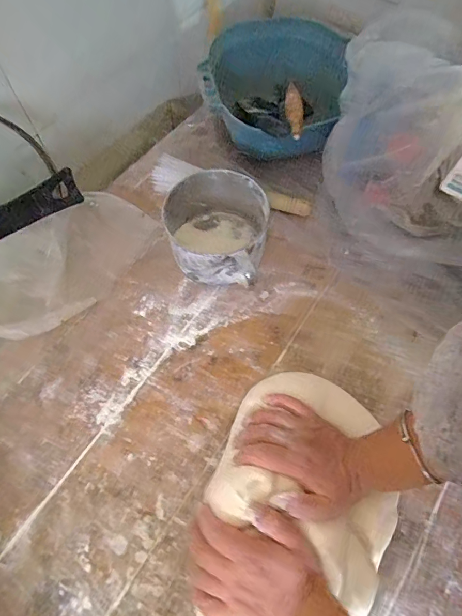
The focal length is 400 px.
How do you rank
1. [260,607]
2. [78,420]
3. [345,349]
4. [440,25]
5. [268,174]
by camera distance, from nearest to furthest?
[260,607], [440,25], [78,420], [345,349], [268,174]

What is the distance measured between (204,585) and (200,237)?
1.474 ft

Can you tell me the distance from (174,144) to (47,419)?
479 mm

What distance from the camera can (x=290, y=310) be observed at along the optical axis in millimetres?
585

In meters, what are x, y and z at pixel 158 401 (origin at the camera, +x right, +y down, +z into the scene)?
(-0.096, 0.124, 0.525)

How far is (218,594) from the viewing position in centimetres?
37.8

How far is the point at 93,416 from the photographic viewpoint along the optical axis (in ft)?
1.697

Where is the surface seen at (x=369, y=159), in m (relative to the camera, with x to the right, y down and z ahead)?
(0.162, -0.173, 0.461)

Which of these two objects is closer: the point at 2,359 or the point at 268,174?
the point at 2,359

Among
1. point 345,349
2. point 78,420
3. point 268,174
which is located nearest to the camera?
point 78,420

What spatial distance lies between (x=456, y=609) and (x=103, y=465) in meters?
0.439

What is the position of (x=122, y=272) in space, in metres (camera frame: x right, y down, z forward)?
(-0.166, -0.055, 0.606)

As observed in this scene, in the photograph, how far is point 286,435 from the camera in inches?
16.51

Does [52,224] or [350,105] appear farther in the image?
[52,224]

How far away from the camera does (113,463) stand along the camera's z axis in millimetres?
493

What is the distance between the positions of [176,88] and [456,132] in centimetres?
76.5

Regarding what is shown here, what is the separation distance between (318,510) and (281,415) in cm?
9.9

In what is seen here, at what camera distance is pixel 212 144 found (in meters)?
0.687

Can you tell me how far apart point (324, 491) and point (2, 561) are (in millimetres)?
372

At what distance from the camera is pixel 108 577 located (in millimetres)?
448

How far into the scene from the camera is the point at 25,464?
0.494m

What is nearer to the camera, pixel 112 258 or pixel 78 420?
pixel 78 420

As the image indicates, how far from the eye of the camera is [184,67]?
91.0 centimetres
